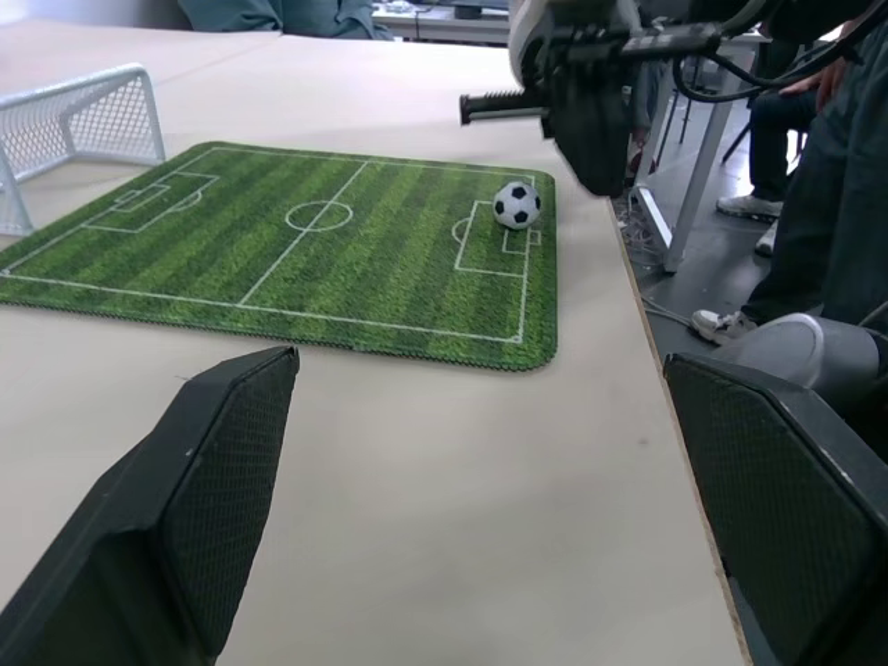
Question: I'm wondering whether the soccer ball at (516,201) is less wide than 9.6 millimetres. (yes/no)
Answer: no

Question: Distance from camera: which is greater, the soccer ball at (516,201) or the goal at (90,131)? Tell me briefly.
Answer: The goal, I'd say.

